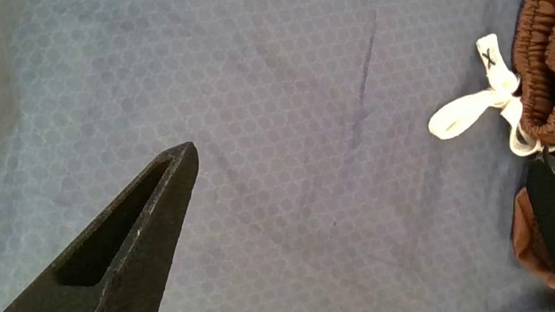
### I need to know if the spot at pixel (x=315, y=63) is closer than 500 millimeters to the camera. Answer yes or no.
Yes.

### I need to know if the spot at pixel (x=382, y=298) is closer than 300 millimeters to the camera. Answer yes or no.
Yes.

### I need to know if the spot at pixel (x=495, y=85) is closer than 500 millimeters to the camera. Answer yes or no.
Yes.

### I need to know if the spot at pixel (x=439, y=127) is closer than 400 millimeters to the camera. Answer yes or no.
Yes.

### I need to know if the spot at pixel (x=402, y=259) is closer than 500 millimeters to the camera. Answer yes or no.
Yes.

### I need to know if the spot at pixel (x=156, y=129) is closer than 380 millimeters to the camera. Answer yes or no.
Yes.

